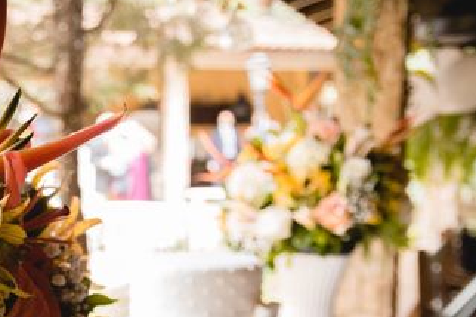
Looking at the white ceramic vase seen at [308, 302] and point [167, 36], the camera sits closer to the white ceramic vase seen at [308, 302].
The camera depth at the floral bouquet seen at [312, 191] is 2.6 metres.
The range from the camera to point [297, 298] is 2.7 metres.
The camera is separated from point [362, 225] by 2.6 metres.
The z-distance from the camera to point [299, 199] is 2.6 metres.
